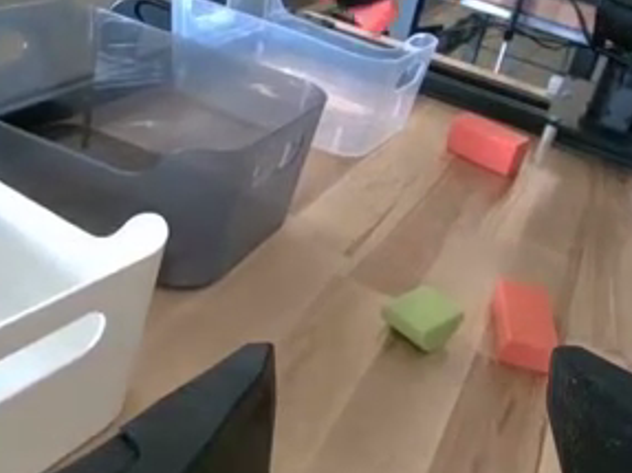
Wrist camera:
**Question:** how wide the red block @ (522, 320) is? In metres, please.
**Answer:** 0.034 m

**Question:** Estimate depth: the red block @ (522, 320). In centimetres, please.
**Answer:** 38.9 cm

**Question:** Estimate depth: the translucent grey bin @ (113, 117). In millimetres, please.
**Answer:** 507 mm

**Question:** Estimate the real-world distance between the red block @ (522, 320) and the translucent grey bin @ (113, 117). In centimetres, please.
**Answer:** 31.9 cm

